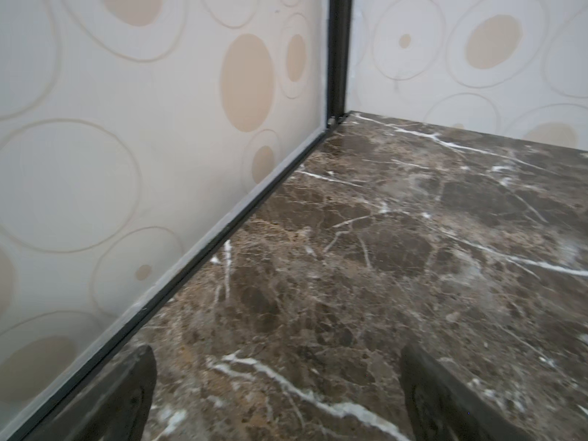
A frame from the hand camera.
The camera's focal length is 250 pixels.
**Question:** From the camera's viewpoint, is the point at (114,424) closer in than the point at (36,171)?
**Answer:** yes

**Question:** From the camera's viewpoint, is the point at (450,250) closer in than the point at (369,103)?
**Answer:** yes

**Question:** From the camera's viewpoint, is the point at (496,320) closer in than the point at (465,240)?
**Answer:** yes

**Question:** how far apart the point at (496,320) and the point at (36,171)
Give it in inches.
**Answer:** 14.2 in

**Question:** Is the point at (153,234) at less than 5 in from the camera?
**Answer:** no

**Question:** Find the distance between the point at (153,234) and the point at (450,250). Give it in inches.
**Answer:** 12.1 in

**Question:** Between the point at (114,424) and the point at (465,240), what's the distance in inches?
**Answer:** 11.4 in

